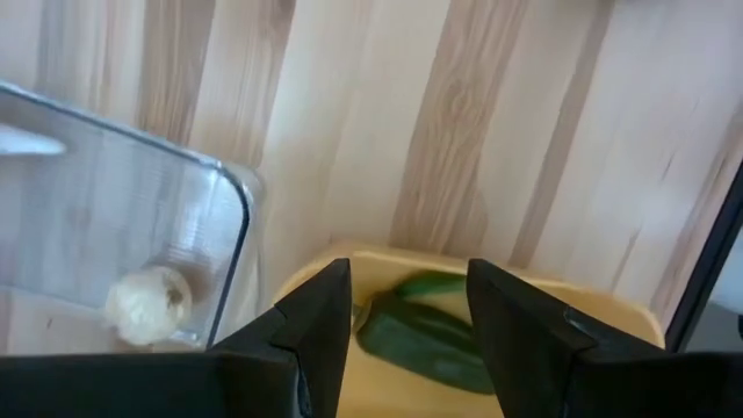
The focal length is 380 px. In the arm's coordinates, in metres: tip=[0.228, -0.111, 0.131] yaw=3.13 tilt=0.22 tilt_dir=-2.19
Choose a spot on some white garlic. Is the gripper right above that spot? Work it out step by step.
White garlic: at (148, 302)
Going straight down, the gripper lands at: (365, 207)
Offset right in the image ≈ -0.121 m
Offset up in the image ≈ -0.044 m
Image right, in the arm's axes = (cos(yaw), sin(yaw)) = (cos(3.13), sin(3.13)) = (-1.000, 0.012)
Image up, in the arm's axes = (-sin(yaw), cos(yaw)) = (-0.012, -1.000)
Move = offset right · image right + offset up · image up = -0.121 · (-1.000, 0.012) + (-0.044) · (-0.012, -1.000) = (0.122, 0.043) m
New position = tip + move = (0.228, -0.111) + (0.122, 0.043) = (0.350, -0.068) m
Distance to move = √(0.122² + 0.043²) = 0.129 m
Lined up (within 0.02 m)? 0.129 ≥ 0.02, so no
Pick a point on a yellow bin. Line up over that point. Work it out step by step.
Yellow bin: at (383, 393)
Going straight down, the gripper lands at: (365, 207)
Offset right in the image ≈ 0.013 m
Offset up in the image ≈ -0.134 m
Image right, in the arm's axes = (cos(yaw), sin(yaw)) = (cos(3.13), sin(3.13)) = (-1.000, 0.012)
Image up, in the arm's axes = (-sin(yaw), cos(yaw)) = (-0.012, -1.000)
Move = offset right · image right + offset up · image up = 0.013 · (-1.000, 0.012) + (-0.134) · (-0.012, -1.000) = (-0.011, 0.134) m
New position = tip + move = (0.228, -0.111) + (-0.011, 0.134) = (0.217, 0.023) m
Distance to move = √((-0.011)² + 0.134²) = 0.134 m
Lined up before the move (within 0.02 m)? 0.134 ≥ 0.02, so no
